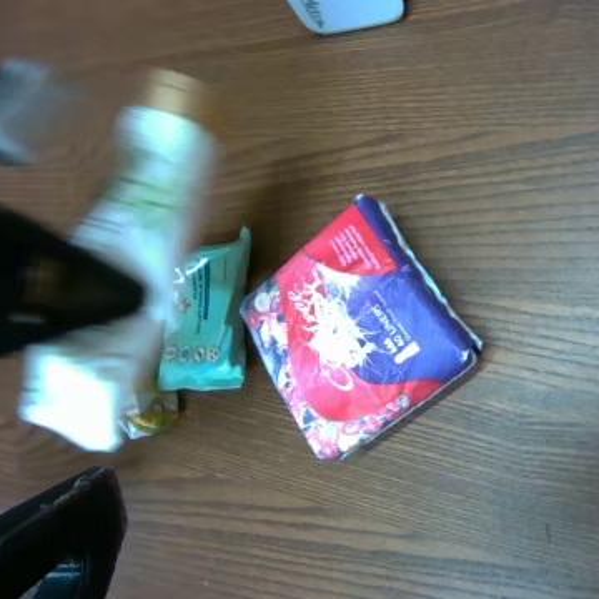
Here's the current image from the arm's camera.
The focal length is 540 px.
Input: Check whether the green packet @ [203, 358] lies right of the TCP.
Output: no
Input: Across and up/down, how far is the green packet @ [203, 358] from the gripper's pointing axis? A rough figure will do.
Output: left: 0.14 meters; down: 0.15 meters
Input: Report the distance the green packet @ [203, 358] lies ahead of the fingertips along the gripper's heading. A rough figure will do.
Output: 0.29 meters
